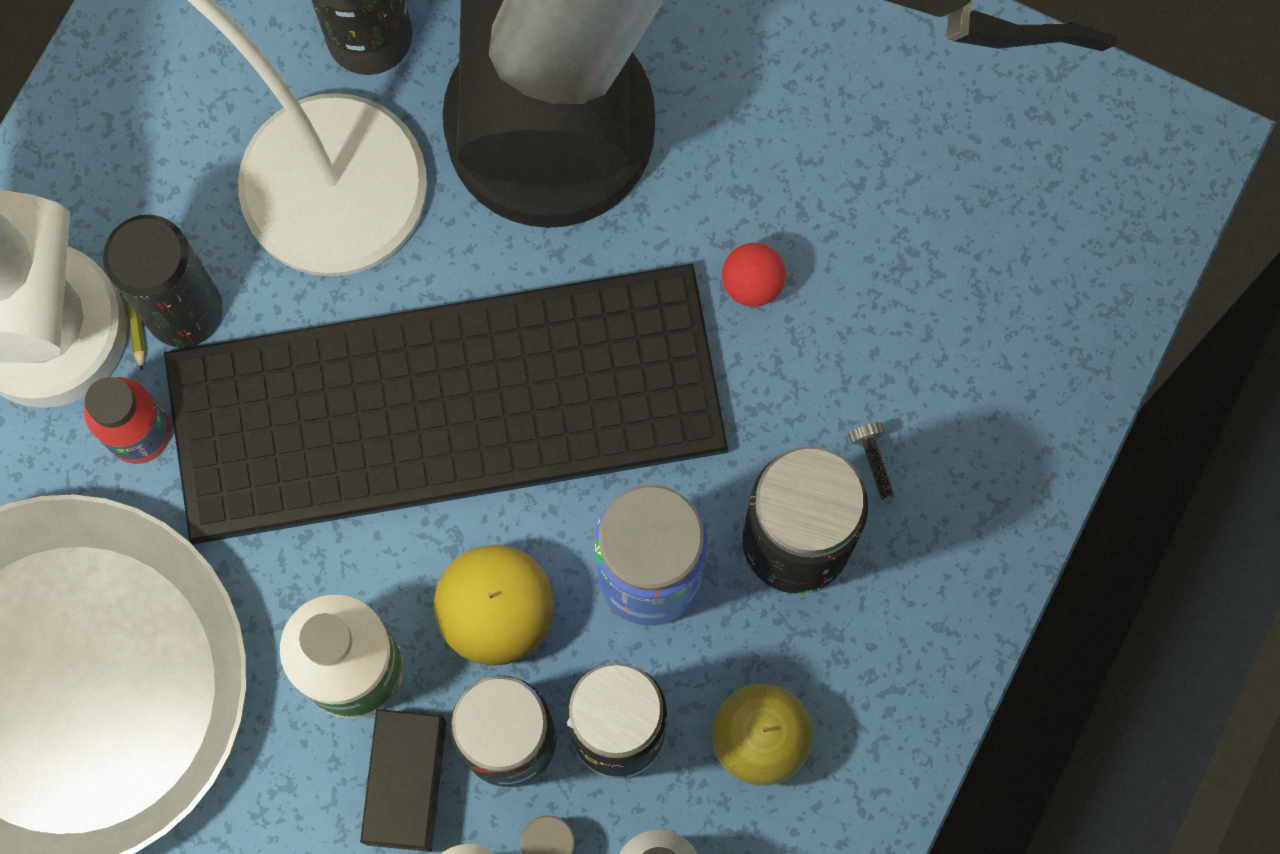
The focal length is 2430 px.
depth from camera for the jar at pixel x=617, y=719

4.7 ft

how about the bottle at pixel x=126, y=419, is it farther than 10 ft from the camera

no

What's the distance from my viewpoint to the keyboard at pixel x=443, y=403?

5.3 ft

What's the depth to the bolt at pixel x=874, y=456?

5.2 ft

How long would a straight line from the bottle at pixel x=126, y=419 to pixel x=393, y=389 be?

0.6 ft

